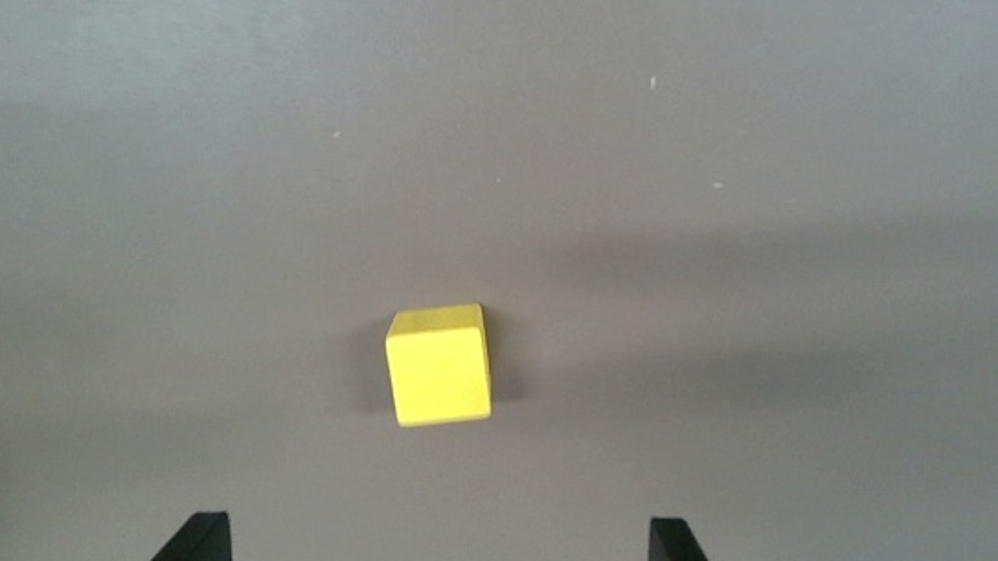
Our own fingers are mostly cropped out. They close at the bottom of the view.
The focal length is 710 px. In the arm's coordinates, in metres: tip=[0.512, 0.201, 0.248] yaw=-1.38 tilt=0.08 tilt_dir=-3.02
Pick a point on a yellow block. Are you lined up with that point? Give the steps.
Yellow block: pixel (438, 355)
Going straight down, the gripper lands at: (472, 295)
Offset right in the picture: about -0.016 m
Offset up in the picture: about -0.019 m
Picture right, in the arm's axes = (cos(yaw), sin(yaw)) = (cos(-1.38), sin(-1.38)) = (0.190, -0.982)
Picture up, in the arm's axes = (-sin(yaw), cos(yaw)) = (0.982, 0.190)
Move = offset right * picture right + offset up * picture up = -0.016 * (0.190, -0.982) + (-0.019) * (0.982, 0.190) = (-0.022, 0.012) m
Target = tip + move = (0.512, 0.201) + (-0.022, 0.012) = (0.490, 0.213) m
Length of the move = sqrt((-0.022)^2 + 0.012^2) = 0.025 m
Lined up (within 0.02 m)? 0.025 >= 0.02, so no
